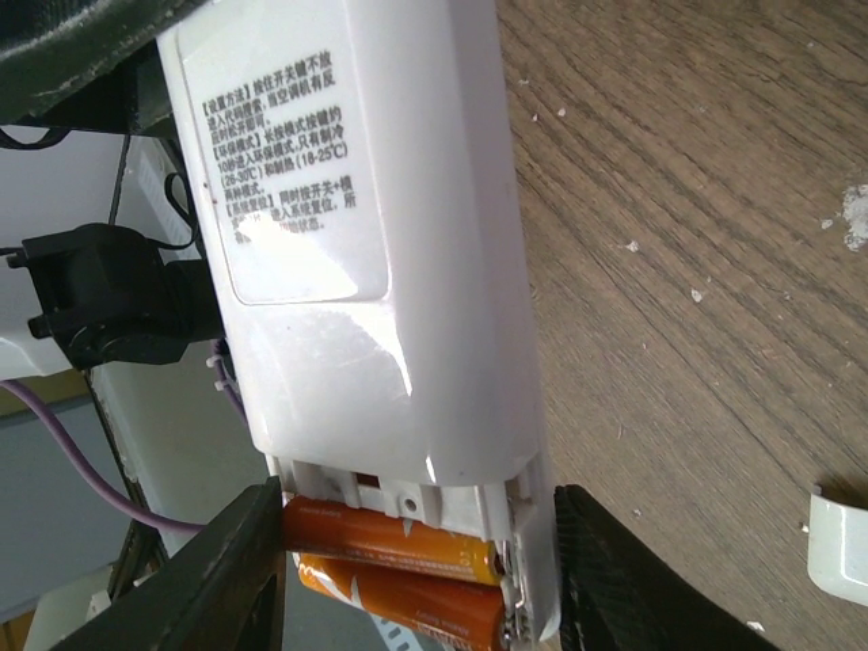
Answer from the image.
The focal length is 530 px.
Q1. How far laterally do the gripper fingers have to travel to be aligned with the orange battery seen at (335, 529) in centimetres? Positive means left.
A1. 1.7

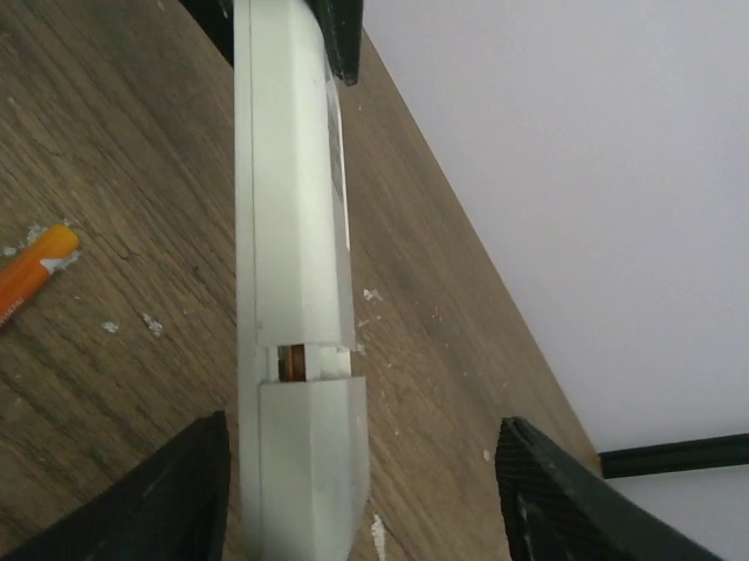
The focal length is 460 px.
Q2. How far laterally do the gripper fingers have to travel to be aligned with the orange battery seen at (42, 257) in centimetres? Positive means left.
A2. 10.7

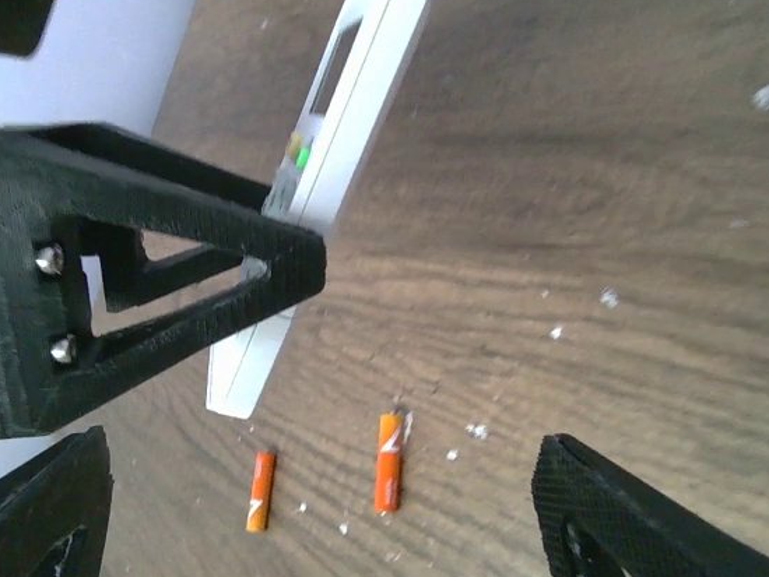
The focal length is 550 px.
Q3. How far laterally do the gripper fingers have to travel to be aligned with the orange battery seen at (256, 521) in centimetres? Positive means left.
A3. 4.3

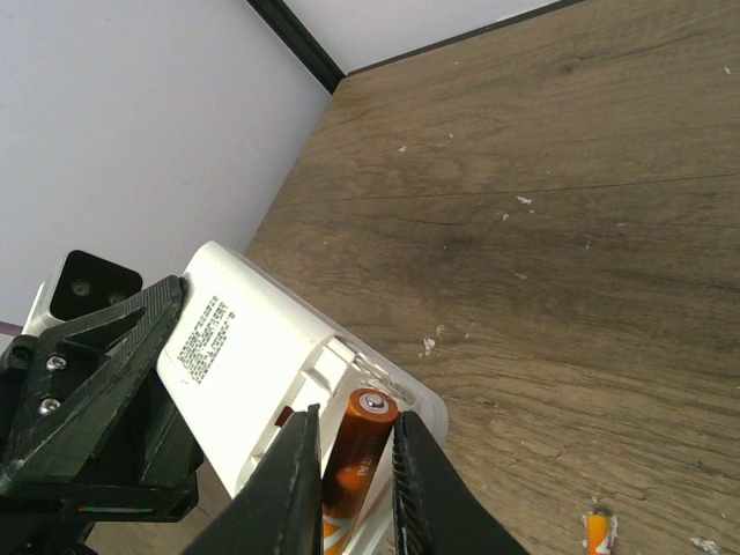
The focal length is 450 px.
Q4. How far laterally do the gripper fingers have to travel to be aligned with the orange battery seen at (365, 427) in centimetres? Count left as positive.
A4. 0.2

